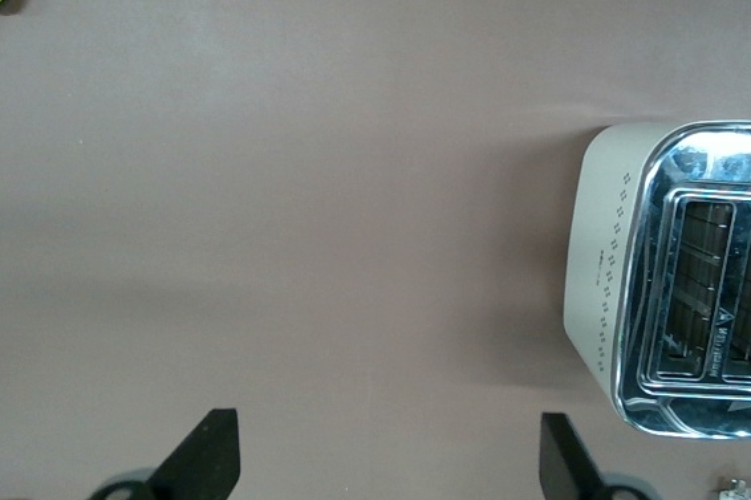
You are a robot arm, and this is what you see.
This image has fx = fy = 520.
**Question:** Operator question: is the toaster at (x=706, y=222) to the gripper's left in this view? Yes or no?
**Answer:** no

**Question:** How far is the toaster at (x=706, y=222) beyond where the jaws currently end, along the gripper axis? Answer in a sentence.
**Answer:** For the fingertips to be even with the toaster at (x=706, y=222), the arm must advance 8.9 in.

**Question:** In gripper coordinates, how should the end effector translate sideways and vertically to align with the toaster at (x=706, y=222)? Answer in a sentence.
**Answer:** In the gripper's frame, pointing the fingers straight at the toaster at (x=706, y=222) calls for a shift of 8.8 in to the right and 1.8 in up.

